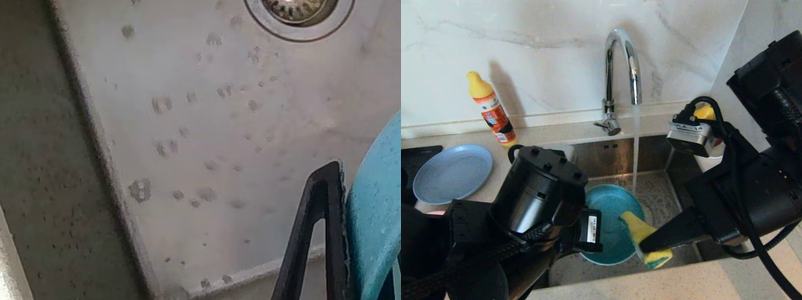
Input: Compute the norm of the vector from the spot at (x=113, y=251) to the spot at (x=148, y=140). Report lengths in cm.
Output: I get 12.0 cm.
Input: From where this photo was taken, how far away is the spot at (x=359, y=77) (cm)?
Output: It's about 50.7 cm away.
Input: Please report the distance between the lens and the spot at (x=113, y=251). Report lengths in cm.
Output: Somewhere near 45.6 cm.
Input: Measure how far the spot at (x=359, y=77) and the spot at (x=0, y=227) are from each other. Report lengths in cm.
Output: Roughly 36.9 cm.
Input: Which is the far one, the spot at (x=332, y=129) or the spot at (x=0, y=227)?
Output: That's the spot at (x=332, y=129).
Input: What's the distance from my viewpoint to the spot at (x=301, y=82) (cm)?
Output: Close to 51.3 cm.
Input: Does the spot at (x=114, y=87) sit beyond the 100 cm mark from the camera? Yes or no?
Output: no
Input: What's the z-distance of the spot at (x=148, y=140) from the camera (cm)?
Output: About 51.6 cm.
